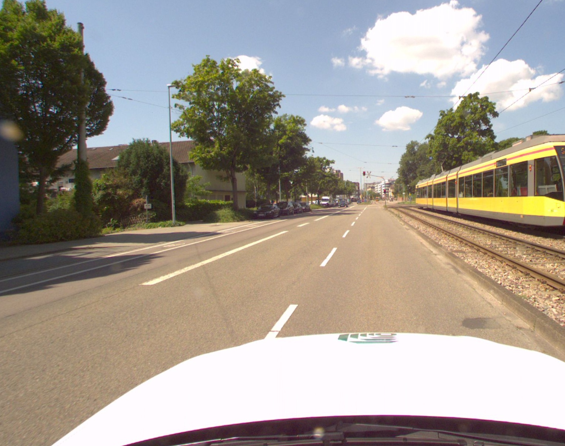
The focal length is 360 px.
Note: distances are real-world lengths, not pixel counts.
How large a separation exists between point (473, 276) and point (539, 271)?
1578 mm

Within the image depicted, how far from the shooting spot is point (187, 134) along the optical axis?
34569 millimetres

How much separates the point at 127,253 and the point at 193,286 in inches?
359

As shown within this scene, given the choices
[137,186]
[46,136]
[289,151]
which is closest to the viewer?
[46,136]

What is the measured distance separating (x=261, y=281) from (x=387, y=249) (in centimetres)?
473

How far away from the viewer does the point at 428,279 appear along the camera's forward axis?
20.7 ft

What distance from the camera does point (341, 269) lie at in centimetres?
772

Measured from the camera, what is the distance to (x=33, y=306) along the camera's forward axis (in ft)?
22.0

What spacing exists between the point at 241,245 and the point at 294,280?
21.0 feet

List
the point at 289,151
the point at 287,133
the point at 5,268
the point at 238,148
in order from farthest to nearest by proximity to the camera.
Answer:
the point at 289,151 → the point at 287,133 → the point at 238,148 → the point at 5,268

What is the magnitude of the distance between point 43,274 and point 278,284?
7495mm

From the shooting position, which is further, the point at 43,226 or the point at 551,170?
the point at 43,226

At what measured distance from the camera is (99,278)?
8.97 m

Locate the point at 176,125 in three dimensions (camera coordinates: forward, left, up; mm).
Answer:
(34407, 9019, 8615)

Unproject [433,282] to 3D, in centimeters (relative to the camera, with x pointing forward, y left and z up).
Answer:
(595, -265, -104)

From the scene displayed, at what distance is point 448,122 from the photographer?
1865 inches

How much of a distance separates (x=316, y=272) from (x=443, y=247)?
164 inches

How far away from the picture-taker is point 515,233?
12306mm

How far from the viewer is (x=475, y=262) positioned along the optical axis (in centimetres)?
715

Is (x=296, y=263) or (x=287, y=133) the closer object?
(x=296, y=263)

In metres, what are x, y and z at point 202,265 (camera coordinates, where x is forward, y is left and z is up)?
(9.13, 1.74, -0.96)

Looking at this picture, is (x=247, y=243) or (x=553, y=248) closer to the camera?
(x=553, y=248)

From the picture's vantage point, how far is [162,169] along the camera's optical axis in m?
30.1
